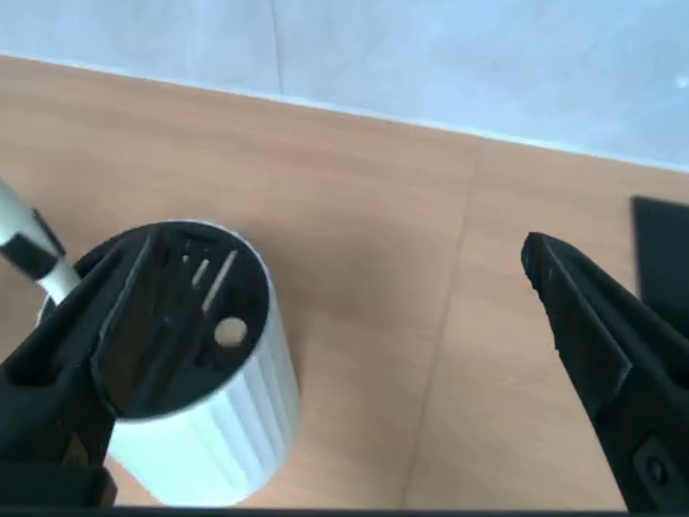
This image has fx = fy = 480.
Input: what is distance of point (603, 238) to the camera
(in inches)
Output: 24.4in
Input: For my depth test, please say which of the handle located at (2, 213) and the holder located at (191, 358) is the farther object.
Output: the holder
Input: which one is more distant point (197, 364) or point (514, 335)
Output: point (514, 335)
Input: What is the depth value of point (558, 107) in inches?
Output: 26.4in
Input: How far is it from point (514, 335) over to the handle located at (2, 213) in inches?
Output: 18.8in
